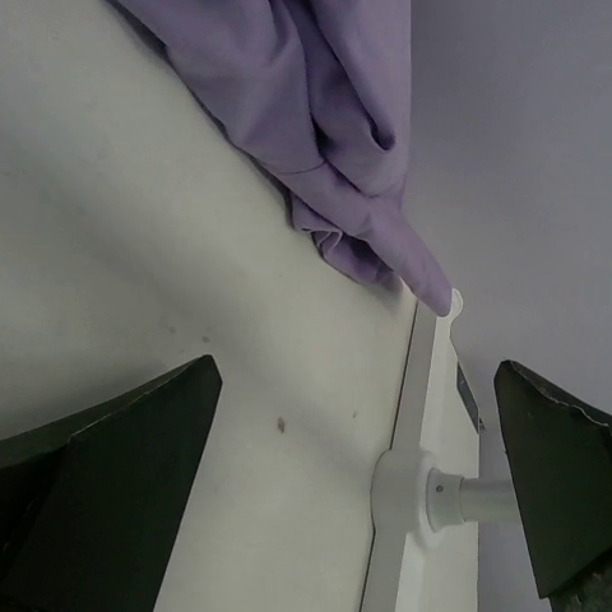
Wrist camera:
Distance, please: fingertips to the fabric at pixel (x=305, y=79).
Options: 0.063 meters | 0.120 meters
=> 0.120 meters
